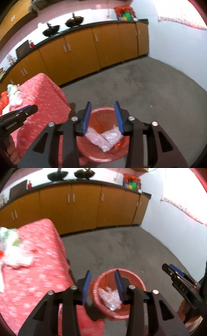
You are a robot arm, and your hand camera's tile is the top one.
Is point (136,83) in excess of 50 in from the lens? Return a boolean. false
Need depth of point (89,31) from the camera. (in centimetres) Maybe 87.3 cm.
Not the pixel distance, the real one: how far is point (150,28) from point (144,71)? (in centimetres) ~99.6 cm
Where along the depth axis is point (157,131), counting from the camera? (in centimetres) Around 5.4 cm.
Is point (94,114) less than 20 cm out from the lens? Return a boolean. false
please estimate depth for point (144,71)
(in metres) Close to 1.071 m.
